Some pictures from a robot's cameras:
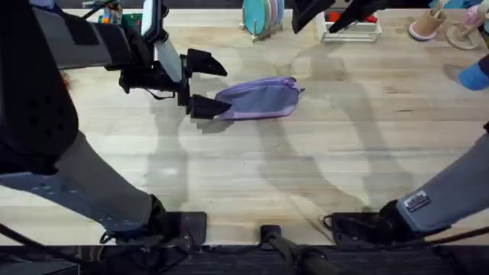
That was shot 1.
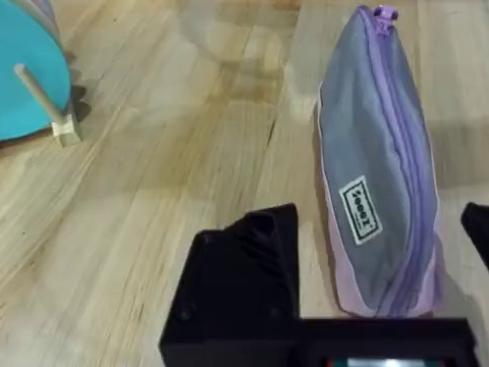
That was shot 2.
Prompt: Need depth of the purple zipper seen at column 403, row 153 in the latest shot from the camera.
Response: ~0.207 metres

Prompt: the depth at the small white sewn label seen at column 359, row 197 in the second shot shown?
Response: ~0.228 metres

